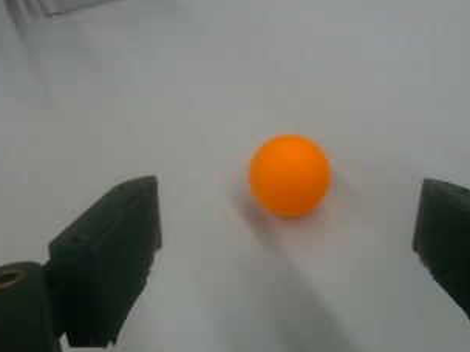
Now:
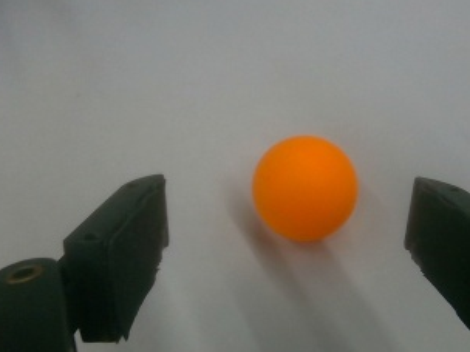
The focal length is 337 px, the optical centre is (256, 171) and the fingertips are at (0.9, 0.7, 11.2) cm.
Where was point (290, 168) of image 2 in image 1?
[277, 158]
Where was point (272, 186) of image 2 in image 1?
[264, 172]
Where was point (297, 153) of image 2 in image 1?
[282, 148]
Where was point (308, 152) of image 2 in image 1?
[291, 146]
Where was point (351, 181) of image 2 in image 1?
[326, 170]
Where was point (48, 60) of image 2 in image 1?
[73, 90]
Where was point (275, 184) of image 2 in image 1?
[267, 170]
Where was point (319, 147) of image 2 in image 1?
[299, 143]
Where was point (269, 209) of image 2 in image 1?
[263, 190]
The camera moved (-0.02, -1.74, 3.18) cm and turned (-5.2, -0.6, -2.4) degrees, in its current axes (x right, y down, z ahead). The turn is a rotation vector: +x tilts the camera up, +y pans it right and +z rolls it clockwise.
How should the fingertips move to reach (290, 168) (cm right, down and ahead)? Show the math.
In image 1: (277, 158)
Lens distortion: small
With the camera's turn undone = (277, 158) rotated by (5.2, 0.6, 2.4) degrees = (282, 128)
Shift in y = 128 − 168 = -40 px
Pixels from centre = 128 − 171 = -43 px
Depth = (focal length × move down − pixels from centre × move ahead) ÷ shift = (337 × (-1.74) − (-43) × 3.18) ÷ (-40) = (-586.38 − (-136.74)) ÷ (-40) = -449.64 ÷ (-40) = 11.2 cm
Right of the camera = (x − centre x) × depth ÷ focal length = (290 − 256) × 11.2 ÷ 337 = 1.1 cm
Down from the camera = (y − centre y) × depth ÷ focal length = (168 − 171) × 11.2 ÷ 337 = -0.1 cm
Offset = (right, down, depth) − fingertips = (1.1, -0.1, 11.2) − (0.9, 0.7, 11.2) = (0.2, -0.8, 0.0) cm
Is that point where the fingertips would close? yes
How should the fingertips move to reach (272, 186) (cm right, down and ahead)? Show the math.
In image 1: (264, 172)
Lens distortion: small
With the camera's turn undone = (264, 172) rotated by (5.2, 0.6, 2.4) degrees = (268, 142)
Shift in y = 142 − 186 = -44 px
Pixels from centre = 142 − 171 = -29 px
Depth = (focal length × move down − pixels from centre × move ahead) ÷ shift = (337 × (-1.74) − (-29) × 3.18) ÷ (-44) = (-586.38 − (-92.22)) ÷ (-44) = -494.16 ÷ (-44) = 11.2 cm
Right of the camera = (x − centre x) × depth ÷ focal length = (272 − 256) × 11.2 ÷ 337 = 0.5 cm
Down from the camera = (y − centre y) × depth ÷ focal length = (186 − 171) × 11.2 ÷ 337 = 0.5 cm
Offset = (right, down, depth) − fingertips = (0.5, 0.5, 11.2) − (0.9, 0.7, 11.2) = (-0.4, -0.2, 0.0) cm
Is that point where the fingertips would close? yes
